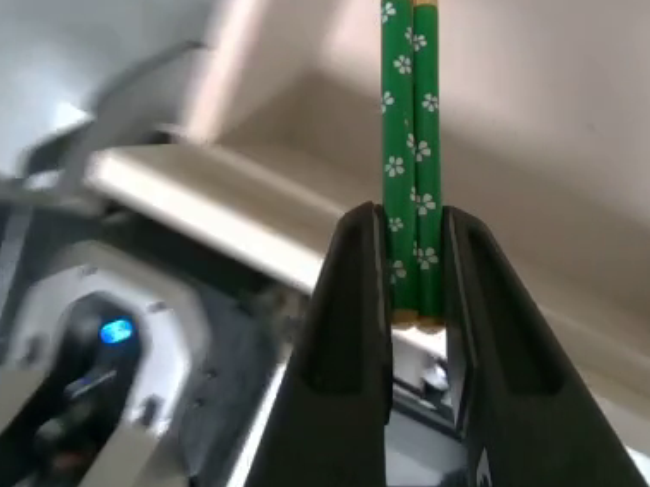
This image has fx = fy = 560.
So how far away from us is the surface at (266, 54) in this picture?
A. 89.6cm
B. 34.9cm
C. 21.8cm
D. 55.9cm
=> B
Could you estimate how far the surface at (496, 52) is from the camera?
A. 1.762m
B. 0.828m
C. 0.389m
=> C
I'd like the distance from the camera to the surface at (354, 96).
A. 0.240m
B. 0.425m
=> B
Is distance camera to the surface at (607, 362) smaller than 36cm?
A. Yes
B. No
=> A
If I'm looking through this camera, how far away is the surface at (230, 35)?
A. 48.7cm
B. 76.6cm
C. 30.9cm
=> C
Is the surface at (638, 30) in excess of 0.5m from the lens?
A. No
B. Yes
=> A
